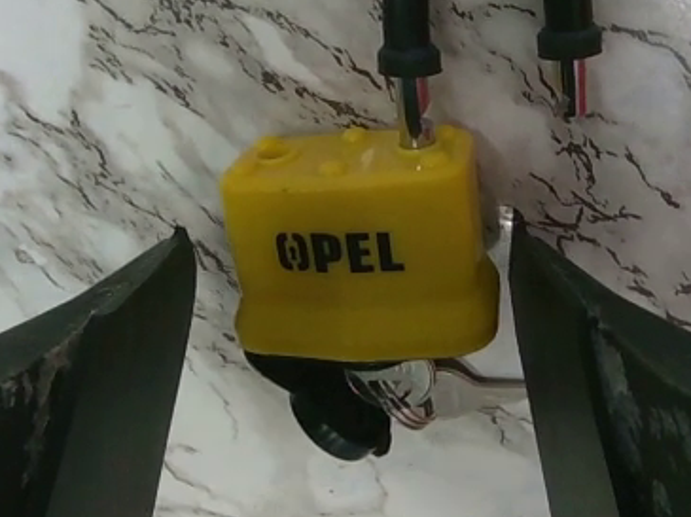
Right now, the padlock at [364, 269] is 2.4 cm from the gripper tips.
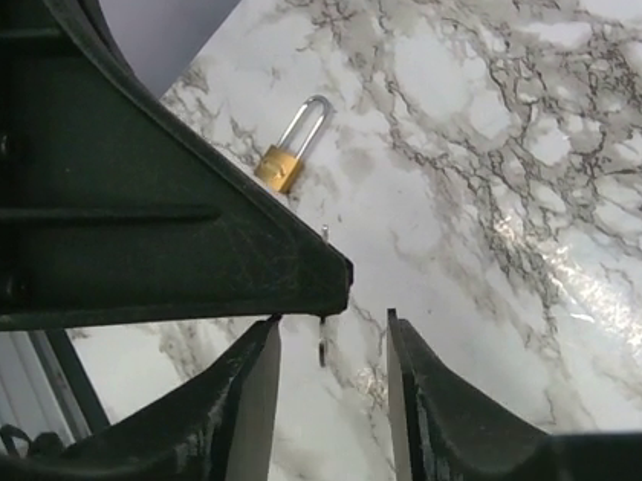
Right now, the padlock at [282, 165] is 29.0 cm from the gripper tips.
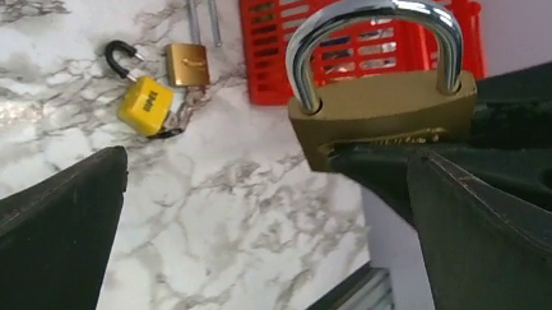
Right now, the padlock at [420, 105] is 5.8 cm from the gripper tips.
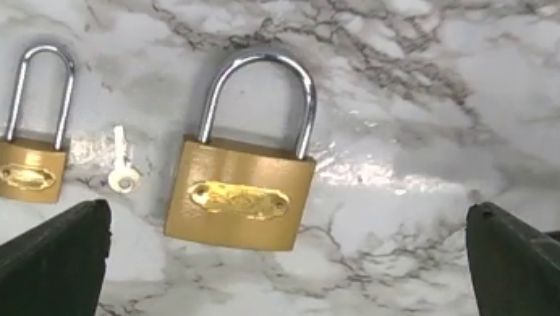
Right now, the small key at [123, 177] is 18.1 cm from the gripper tips.
